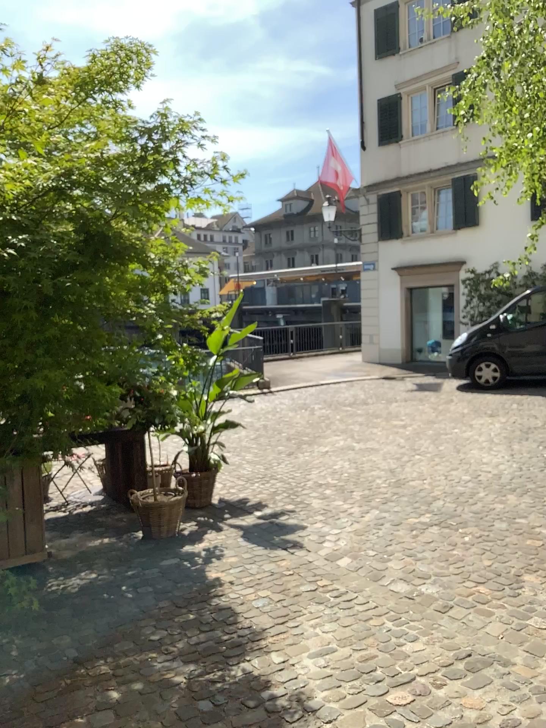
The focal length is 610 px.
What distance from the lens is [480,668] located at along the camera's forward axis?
8.50ft

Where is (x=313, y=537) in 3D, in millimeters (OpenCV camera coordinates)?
(273, 1239, 4316)

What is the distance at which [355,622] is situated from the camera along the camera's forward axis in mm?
3049

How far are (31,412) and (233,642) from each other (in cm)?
146

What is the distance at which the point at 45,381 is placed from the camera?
2.77m

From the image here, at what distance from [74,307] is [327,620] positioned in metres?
1.98

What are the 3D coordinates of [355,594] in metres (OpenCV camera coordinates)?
(0.45, 1.29, 3.38)

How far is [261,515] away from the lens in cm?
486

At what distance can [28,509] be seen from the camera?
3.92 metres

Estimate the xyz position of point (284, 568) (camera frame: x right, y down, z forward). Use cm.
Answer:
(6, 128, 380)

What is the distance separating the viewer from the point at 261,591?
11.4 ft

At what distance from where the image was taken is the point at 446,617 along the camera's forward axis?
3.06m

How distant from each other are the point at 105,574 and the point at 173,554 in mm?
482

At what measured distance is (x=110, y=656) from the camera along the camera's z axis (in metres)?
2.80

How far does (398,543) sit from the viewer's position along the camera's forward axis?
4102 millimetres
